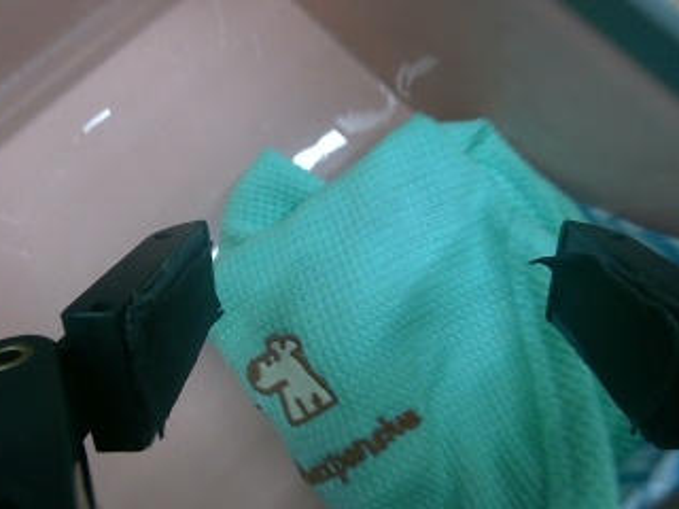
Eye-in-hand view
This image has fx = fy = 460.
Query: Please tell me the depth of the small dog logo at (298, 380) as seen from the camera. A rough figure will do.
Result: about 12 cm
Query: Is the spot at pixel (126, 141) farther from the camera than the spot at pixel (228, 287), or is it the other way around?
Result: the spot at pixel (126, 141)
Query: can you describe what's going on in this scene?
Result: a teal piece of fabric with a little cartoon animal and some brown lettering on it is lying in a pinkish, shiny bin. two dark gripper fingers reach in from the left and right sides. a bit of blue and white patterned material shows at the right edge.
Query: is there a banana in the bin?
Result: no, there's no banana to be seen in it.
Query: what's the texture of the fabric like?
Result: it has a fine, waffle-like woven texture.
